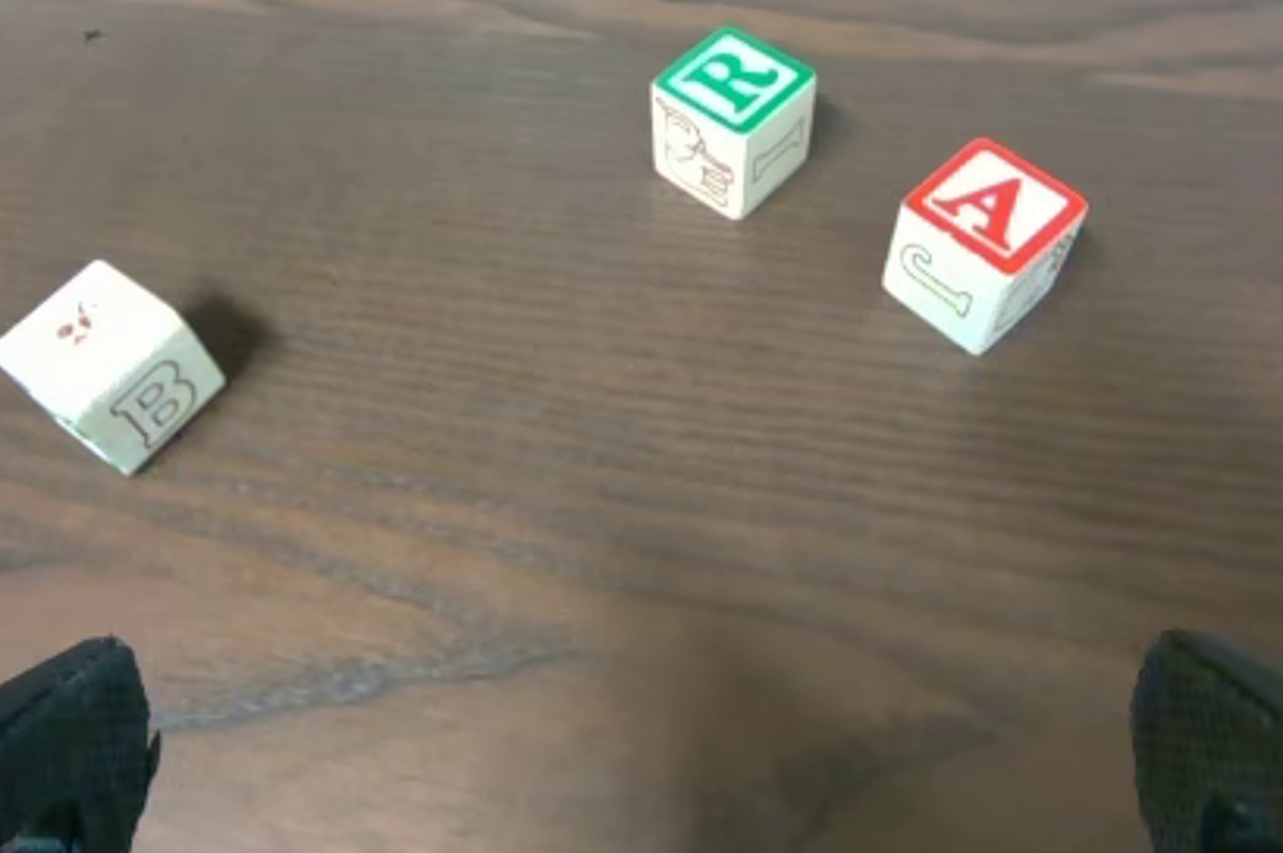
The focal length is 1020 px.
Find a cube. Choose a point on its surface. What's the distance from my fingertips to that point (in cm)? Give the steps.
Where the fingertips would meet: pixel (622, 717), depth ≈ 9.5 cm
Cube: pixel (108, 359), depth ≈ 21.2 cm
Ahead = object depth - fingertip depth = 21.2 - 9.5 = 11.7 cm
Right of the fingertips ≈ -10.8 cm
Down from the fingertips ≈ -3.2 cm
Straight-line distance = sqrt(ahead^2 + right^2 + down^2) = sqrt(11.7^2 + (-10.8)^2 + (-3.2)^2) = 16.2 cm
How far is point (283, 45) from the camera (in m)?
0.309
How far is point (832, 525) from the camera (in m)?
0.213
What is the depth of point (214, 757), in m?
0.194
